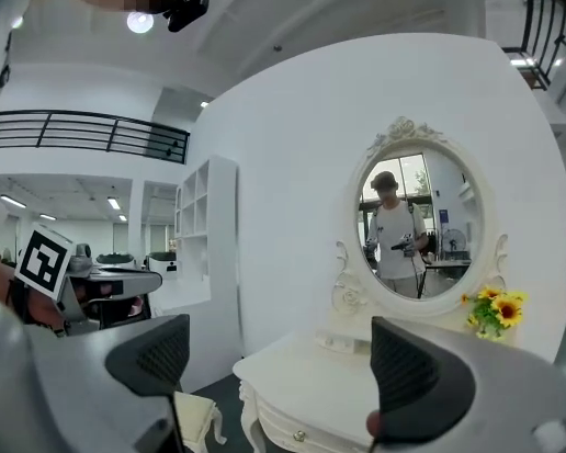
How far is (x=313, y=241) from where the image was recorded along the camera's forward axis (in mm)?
847

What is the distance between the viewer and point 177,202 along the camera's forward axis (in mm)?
1814

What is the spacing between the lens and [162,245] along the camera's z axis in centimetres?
341.6

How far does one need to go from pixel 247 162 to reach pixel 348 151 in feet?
2.859

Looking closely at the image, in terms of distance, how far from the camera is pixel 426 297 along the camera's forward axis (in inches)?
17.96

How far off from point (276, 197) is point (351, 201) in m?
0.529

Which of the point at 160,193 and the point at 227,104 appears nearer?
the point at 227,104

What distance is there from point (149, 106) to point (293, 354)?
5.007m

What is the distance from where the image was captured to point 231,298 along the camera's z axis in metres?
1.257

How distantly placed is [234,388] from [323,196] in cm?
158.1

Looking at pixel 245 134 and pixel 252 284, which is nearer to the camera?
pixel 252 284

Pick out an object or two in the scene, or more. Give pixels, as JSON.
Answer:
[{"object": "small round knob", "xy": [300, 437]}]

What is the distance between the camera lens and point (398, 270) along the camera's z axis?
539 millimetres

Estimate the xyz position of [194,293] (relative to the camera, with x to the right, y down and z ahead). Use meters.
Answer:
(-0.761, 0.572, 1.252)

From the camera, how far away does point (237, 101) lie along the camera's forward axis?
1.592m

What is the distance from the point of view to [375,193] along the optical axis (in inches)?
23.90

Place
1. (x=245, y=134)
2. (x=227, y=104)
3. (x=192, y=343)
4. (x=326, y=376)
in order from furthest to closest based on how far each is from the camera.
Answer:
1. (x=227, y=104)
2. (x=245, y=134)
3. (x=192, y=343)
4. (x=326, y=376)

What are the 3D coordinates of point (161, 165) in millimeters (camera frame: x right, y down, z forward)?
(-2254, -1183, 2597)
